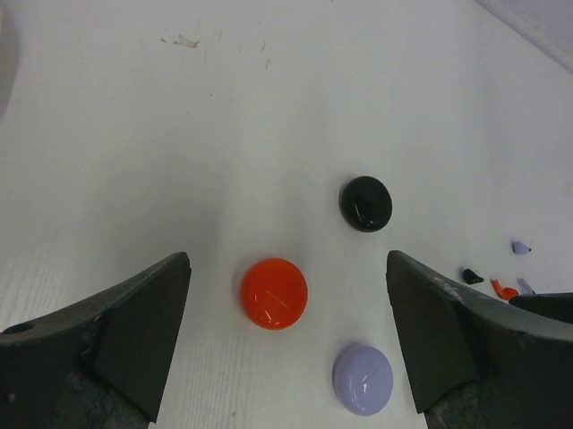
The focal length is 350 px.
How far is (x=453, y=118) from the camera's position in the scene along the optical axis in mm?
407

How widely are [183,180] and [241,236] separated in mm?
56

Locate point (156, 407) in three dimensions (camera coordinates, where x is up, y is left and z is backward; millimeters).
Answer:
(-62, 44, -111)

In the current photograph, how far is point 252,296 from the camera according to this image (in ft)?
0.745

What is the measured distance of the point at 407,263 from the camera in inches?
5.01

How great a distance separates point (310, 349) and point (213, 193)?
13.5cm

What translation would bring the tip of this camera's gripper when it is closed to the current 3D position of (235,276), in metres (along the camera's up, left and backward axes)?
(-0.024, 0.037, -0.093)

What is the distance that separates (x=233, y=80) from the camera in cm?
27.5

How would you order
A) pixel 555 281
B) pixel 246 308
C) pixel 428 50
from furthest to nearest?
pixel 555 281, pixel 428 50, pixel 246 308

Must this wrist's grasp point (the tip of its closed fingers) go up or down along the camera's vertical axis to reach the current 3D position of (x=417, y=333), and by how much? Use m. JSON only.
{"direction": "down", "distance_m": 0.020}

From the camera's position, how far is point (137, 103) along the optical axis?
0.235m

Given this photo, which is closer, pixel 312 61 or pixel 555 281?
pixel 312 61

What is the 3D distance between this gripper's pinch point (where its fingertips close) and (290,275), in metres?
0.096

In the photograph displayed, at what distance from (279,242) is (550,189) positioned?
16.99 inches

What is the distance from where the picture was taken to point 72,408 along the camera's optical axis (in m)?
0.068

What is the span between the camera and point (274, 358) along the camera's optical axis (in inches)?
9.59

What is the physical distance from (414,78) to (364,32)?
0.246 feet

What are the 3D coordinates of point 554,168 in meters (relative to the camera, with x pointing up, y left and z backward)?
(0.066, -0.381, -0.501)

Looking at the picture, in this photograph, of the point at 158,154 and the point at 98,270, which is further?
the point at 158,154

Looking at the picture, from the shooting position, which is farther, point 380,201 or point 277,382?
point 380,201

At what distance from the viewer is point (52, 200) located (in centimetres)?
20.0

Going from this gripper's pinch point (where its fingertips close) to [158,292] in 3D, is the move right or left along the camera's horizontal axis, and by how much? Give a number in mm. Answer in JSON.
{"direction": "left", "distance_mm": 41}

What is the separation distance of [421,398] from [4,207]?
222 millimetres

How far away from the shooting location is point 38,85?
0.209 metres

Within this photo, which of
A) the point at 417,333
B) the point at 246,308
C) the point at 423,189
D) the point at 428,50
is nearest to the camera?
the point at 417,333

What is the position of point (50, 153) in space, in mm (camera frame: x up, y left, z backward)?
(36, 143, -205)

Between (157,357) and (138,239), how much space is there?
0.123 meters
